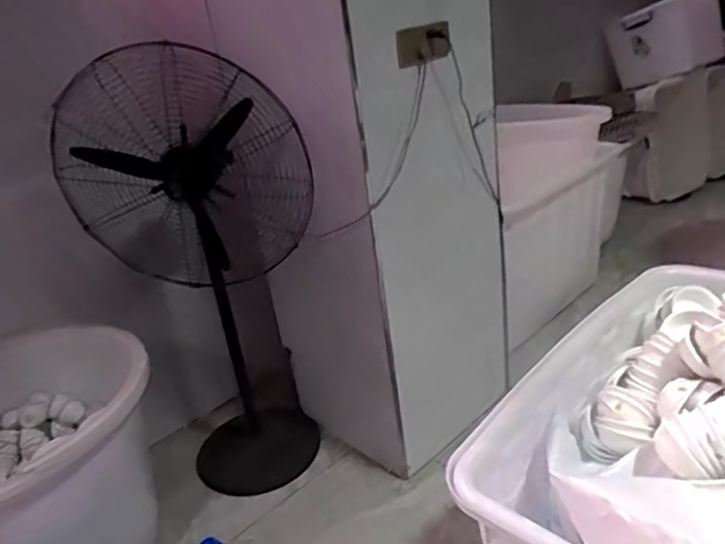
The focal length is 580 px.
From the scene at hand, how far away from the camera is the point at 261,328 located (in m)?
1.916

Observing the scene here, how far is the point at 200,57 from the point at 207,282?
0.628m

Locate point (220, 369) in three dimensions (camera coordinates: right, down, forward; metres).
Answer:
(-0.494, 0.338, 2.022)

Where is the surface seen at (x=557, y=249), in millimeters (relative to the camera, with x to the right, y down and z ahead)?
(804, -92, 2391)

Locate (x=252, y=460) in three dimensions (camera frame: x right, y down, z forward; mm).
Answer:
(-372, 634, 1958)

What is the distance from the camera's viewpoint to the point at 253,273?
5.456 ft

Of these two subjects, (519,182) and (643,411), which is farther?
(519,182)

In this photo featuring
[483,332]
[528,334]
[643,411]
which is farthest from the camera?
[528,334]

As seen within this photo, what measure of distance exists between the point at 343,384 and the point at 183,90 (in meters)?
1.054

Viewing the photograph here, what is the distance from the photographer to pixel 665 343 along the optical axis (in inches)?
46.65

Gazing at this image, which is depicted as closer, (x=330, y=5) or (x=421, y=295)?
(x=330, y=5)

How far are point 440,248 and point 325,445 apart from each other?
0.812 metres

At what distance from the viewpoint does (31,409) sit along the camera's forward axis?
1.634 metres

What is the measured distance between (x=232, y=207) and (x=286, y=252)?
0.624 ft

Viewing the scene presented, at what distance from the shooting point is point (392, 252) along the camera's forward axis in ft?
5.327

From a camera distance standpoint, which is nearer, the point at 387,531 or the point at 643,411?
the point at 643,411

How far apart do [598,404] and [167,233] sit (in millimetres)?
1160

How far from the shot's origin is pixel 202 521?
176.3 cm

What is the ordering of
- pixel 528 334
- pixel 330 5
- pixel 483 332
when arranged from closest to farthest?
pixel 330 5 < pixel 483 332 < pixel 528 334

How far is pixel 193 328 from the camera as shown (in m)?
1.834

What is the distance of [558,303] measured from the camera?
252.1cm

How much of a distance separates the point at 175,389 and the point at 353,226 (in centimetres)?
96.3

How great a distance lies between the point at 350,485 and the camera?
182.9cm
